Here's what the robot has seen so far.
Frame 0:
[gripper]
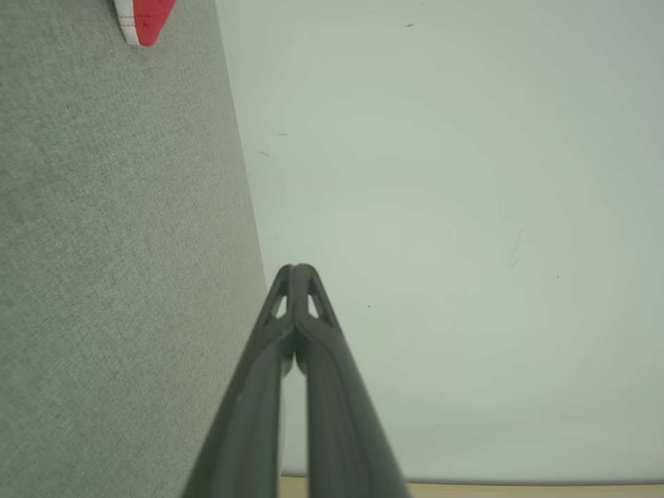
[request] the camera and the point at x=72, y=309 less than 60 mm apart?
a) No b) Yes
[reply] a) No
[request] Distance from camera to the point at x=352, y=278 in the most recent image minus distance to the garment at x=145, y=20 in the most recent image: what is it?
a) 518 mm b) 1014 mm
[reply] a) 518 mm
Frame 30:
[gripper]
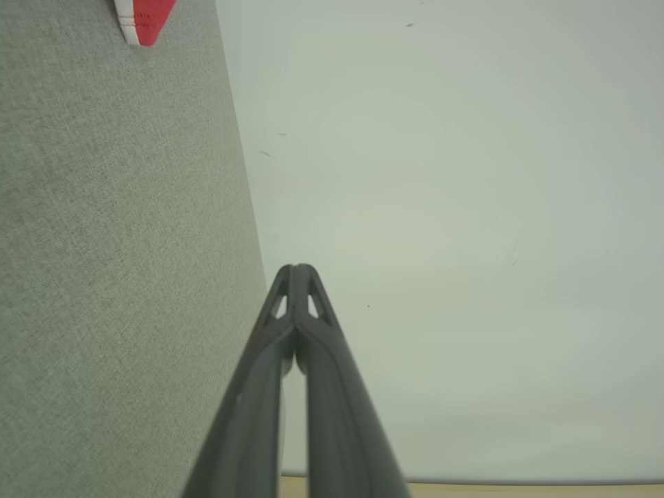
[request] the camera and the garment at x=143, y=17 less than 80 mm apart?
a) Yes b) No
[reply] b) No
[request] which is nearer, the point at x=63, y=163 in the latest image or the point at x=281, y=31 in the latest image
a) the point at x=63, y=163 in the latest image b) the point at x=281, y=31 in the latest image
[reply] a) the point at x=63, y=163 in the latest image
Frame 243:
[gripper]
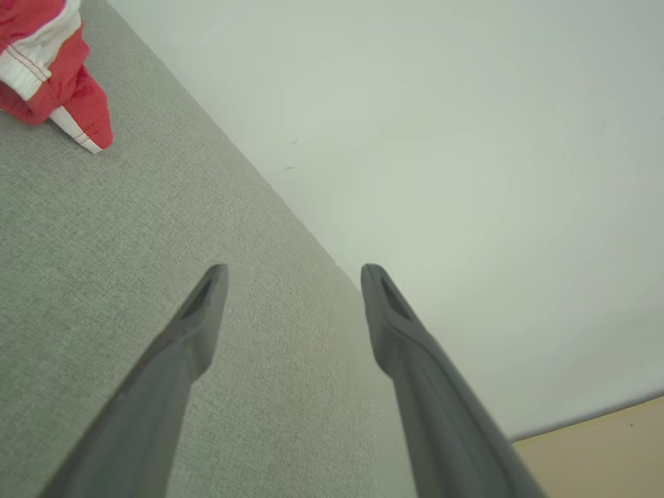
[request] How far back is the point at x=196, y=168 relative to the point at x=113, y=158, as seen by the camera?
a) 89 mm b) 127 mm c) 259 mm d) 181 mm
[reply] a) 89 mm
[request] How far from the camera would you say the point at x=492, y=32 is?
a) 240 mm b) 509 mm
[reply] b) 509 mm
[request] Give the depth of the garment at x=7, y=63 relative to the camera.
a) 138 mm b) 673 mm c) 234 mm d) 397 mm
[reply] a) 138 mm
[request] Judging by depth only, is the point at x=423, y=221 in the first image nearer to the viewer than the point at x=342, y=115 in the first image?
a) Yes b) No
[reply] b) No
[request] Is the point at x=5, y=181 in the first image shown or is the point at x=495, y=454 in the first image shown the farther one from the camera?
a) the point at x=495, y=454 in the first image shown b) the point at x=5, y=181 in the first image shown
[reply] a) the point at x=495, y=454 in the first image shown
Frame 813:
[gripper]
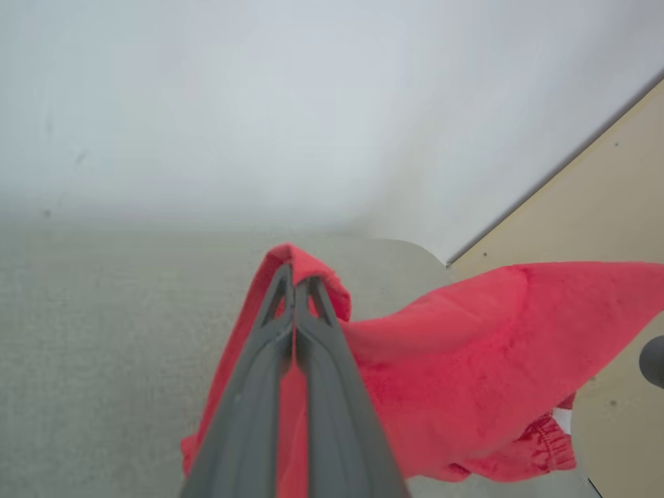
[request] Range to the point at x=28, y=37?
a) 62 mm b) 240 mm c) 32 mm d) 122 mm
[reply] b) 240 mm
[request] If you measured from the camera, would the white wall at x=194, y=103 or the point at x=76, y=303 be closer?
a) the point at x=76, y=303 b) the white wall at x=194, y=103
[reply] a) the point at x=76, y=303
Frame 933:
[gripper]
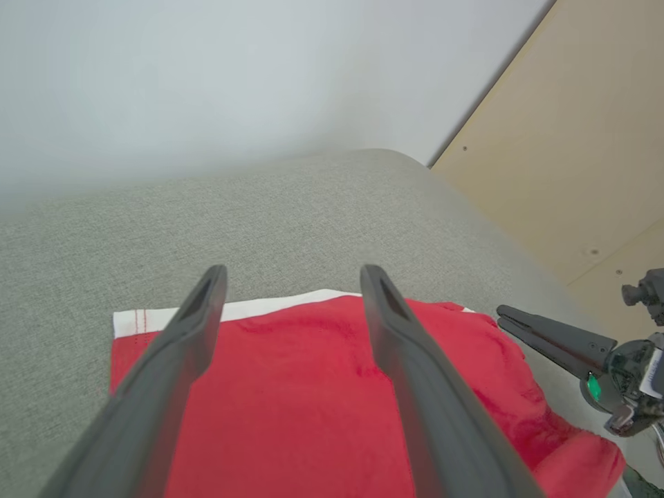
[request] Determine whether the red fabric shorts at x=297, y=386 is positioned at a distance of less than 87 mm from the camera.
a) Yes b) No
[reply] b) No
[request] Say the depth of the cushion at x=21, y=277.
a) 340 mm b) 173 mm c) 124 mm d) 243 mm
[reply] b) 173 mm
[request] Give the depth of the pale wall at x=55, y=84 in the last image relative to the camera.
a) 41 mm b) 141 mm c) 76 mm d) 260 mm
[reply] d) 260 mm
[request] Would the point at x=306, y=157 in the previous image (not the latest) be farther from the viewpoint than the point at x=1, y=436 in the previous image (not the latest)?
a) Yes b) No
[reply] a) Yes
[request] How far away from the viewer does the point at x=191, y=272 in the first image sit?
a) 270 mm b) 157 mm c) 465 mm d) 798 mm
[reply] a) 270 mm
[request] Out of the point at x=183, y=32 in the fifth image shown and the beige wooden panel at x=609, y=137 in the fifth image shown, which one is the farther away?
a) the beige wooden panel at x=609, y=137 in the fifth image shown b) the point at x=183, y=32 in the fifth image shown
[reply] a) the beige wooden panel at x=609, y=137 in the fifth image shown
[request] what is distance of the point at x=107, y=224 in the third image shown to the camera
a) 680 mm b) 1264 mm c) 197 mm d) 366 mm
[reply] c) 197 mm
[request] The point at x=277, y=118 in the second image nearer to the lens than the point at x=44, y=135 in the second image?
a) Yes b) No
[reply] b) No
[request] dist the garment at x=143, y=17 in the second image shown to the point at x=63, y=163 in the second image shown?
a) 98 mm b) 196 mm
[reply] a) 98 mm
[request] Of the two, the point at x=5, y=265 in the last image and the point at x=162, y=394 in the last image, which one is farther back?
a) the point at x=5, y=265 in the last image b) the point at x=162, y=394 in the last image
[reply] a) the point at x=5, y=265 in the last image
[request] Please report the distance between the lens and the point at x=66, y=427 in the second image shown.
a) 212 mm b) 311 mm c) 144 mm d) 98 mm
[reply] c) 144 mm
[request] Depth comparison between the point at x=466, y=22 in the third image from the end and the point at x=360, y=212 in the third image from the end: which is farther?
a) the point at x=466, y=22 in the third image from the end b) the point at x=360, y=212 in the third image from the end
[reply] b) the point at x=360, y=212 in the third image from the end
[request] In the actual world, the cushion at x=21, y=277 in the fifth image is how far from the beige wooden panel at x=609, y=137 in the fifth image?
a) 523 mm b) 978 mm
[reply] b) 978 mm
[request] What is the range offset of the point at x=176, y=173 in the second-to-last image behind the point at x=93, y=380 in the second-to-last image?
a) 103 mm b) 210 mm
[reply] b) 210 mm
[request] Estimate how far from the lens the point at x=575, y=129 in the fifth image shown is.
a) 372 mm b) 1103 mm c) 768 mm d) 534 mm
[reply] c) 768 mm
